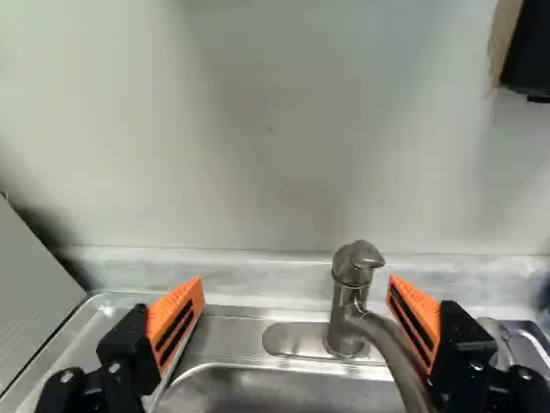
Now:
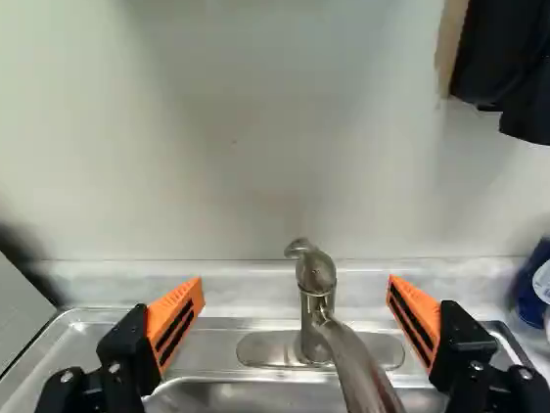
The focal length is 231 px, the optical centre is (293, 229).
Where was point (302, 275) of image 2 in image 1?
[342, 267]
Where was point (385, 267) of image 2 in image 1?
[416, 263]
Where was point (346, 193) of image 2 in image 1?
[381, 185]
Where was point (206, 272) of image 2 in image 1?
[232, 262]
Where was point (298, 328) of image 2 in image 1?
[327, 320]
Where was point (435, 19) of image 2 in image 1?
[490, 4]
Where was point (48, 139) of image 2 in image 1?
[86, 124]
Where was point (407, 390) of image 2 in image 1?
hidden
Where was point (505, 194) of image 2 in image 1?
[548, 190]
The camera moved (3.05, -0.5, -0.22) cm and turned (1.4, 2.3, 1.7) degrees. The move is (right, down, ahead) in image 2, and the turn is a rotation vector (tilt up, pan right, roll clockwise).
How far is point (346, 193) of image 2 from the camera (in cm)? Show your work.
In image 1: (381, 185)
Lens distortion: small
Corrected for the turn = (381, 185) rotated by (-1.4, -2.3, -1.7) degrees = (369, 189)
Disparity in x = 369 - 346 = 23 px
Pixels from centre = 369 - 293 = 76 px
Depth = (focal length · move right - pixels from centre · move ahead) / disparity = (231 · 3.05 - 76 · (-0.22)) / 23 = (704.55 - (-16.72)) / 23 = 721.27 / 23 = 31.4 cm
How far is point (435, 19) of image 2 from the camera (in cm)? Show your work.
In image 1: (490, 4)
Lens distortion: too large to triangulate
Depth ≈ 20.7 cm
